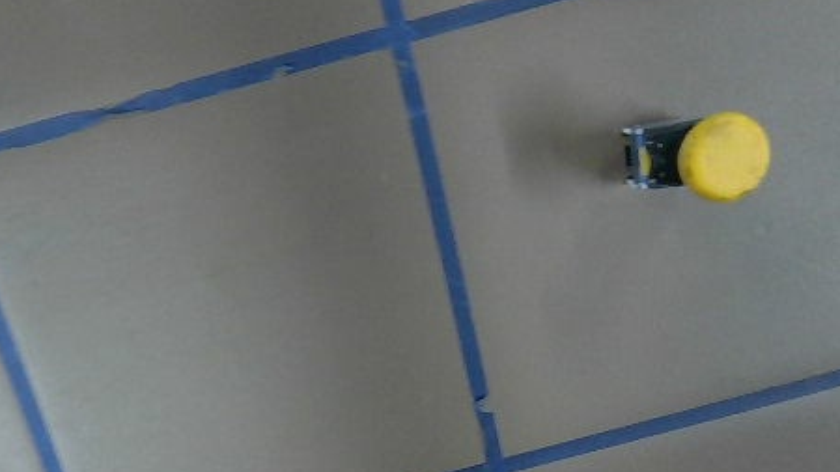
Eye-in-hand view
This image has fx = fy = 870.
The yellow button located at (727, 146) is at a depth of 36.9 cm.
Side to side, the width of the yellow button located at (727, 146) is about 3.9 cm.
